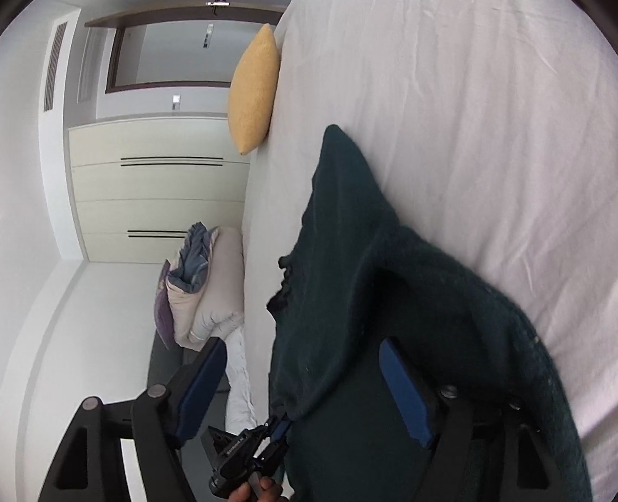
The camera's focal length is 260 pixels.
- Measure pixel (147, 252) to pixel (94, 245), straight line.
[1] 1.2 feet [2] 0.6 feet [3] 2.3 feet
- 3
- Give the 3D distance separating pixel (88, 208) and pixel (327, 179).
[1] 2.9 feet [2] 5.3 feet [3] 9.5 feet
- 3
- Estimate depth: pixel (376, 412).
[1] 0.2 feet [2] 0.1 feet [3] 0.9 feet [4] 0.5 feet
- 4
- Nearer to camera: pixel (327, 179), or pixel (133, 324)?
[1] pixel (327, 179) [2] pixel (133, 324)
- 1
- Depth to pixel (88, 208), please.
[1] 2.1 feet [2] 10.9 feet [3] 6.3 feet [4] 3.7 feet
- 3
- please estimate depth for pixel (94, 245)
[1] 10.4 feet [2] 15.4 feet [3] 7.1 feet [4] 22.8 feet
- 3
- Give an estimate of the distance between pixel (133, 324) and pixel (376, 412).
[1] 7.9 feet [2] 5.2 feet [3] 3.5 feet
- 1
